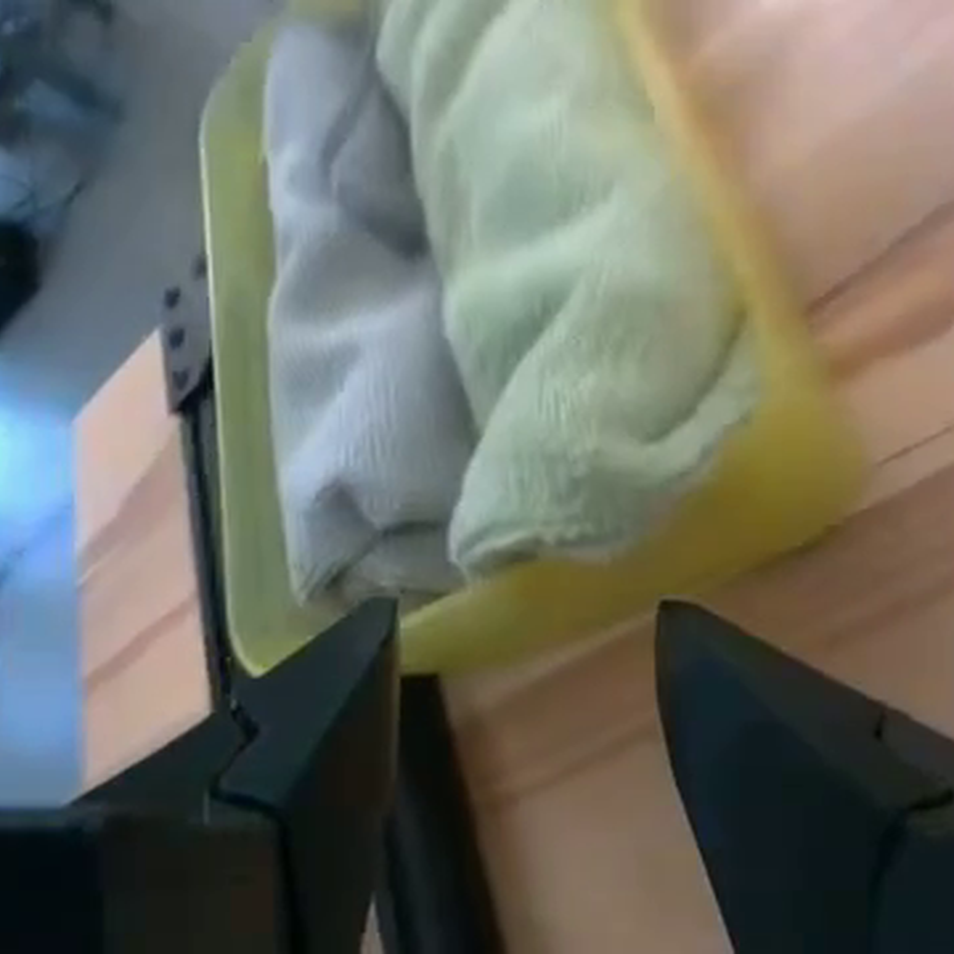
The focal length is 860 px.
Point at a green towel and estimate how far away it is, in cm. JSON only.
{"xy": [605, 359], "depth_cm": 13.2}
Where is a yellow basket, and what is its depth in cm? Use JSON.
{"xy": [780, 491], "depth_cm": 15.4}
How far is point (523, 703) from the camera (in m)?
0.214
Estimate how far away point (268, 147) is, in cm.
21.7
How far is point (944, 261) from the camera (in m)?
0.171
